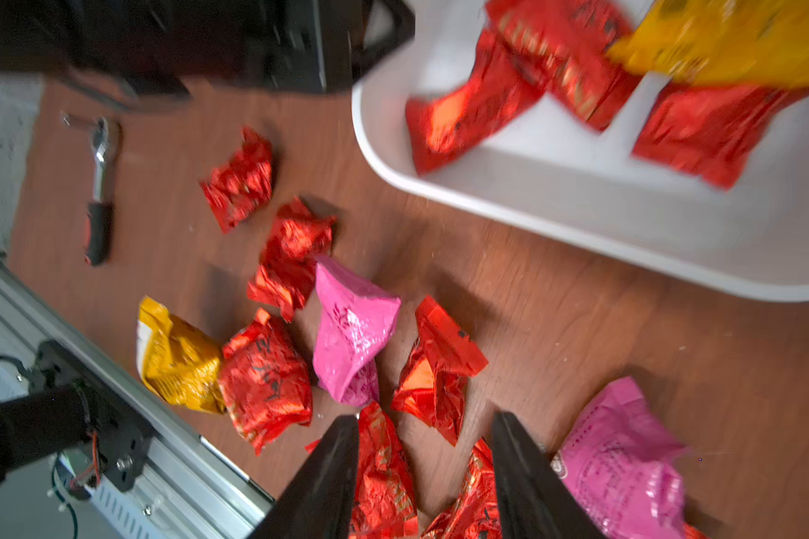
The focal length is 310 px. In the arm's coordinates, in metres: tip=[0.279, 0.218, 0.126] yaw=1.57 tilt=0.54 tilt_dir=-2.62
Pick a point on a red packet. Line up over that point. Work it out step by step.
Red packet: pixel (238, 185)
Going straight down, the gripper lands at: (474, 348)
Gap right in the picture ≈ -0.193 m
Gap up in the picture ≈ 0.104 m
Picture right, in the arm's axes = (cos(yaw), sin(yaw)) = (cos(1.57), sin(1.57)) = (0.001, 1.000)
Picture up, in the arm's axes = (-sin(yaw), cos(yaw)) = (-1.000, 0.001)
Move = gap right * picture right + gap up * picture up = -0.193 * (0.001, 1.000) + 0.104 * (-1.000, 0.001) = (-0.104, -0.193) m
New position = tip + move = (0.279, 0.218) + (-0.104, -0.193) = (0.175, 0.025) m
Length of the move = sqrt((-0.104)^2 + (-0.193)^2) = 0.219 m
Lined up before moving (within 0.02 m)? 0.219 >= 0.02, so no
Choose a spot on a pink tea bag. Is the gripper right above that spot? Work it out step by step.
Pink tea bag: pixel (359, 317)
Going straight down, the gripper lands at: (474, 348)
Gap right in the picture ≈ -0.057 m
Gap up in the picture ≈ 0.020 m
Picture right, in the arm's axes = (cos(yaw), sin(yaw)) = (cos(1.57), sin(1.57)) = (0.001, 1.000)
Picture up, in the arm's axes = (-sin(yaw), cos(yaw)) = (-1.000, 0.001)
Move = gap right * picture right + gap up * picture up = -0.057 * (0.001, 1.000) + 0.020 * (-1.000, 0.001) = (-0.020, -0.057) m
New position = tip + move = (0.279, 0.218) + (-0.020, -0.057) = (0.259, 0.161) m
Length of the move = sqrt((-0.020)^2 + (-0.057)^2) = 0.060 m
Lined up (within 0.02 m)? 0.060 >= 0.02, so no
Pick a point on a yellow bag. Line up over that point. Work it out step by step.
Yellow bag: pixel (179, 356)
Going straight down, the gripper lands at: (474, 348)
Gap right in the picture ≈ -0.216 m
Gap up in the picture ≈ -0.019 m
Picture right, in the arm's axes = (cos(yaw), sin(yaw)) = (cos(1.57), sin(1.57)) = (0.001, 1.000)
Picture up, in the arm's axes = (-sin(yaw), cos(yaw)) = (-1.000, 0.001)
Move = gap right * picture right + gap up * picture up = -0.216 * (0.001, 1.000) + (-0.019) * (-1.000, 0.001) = (0.019, -0.216) m
New position = tip + move = (0.279, 0.218) + (0.019, -0.216) = (0.298, 0.002) m
Length of the move = sqrt(0.019^2 + (-0.216)^2) = 0.217 m
Lined up before moving (within 0.02 m)? 0.217 >= 0.02, so no
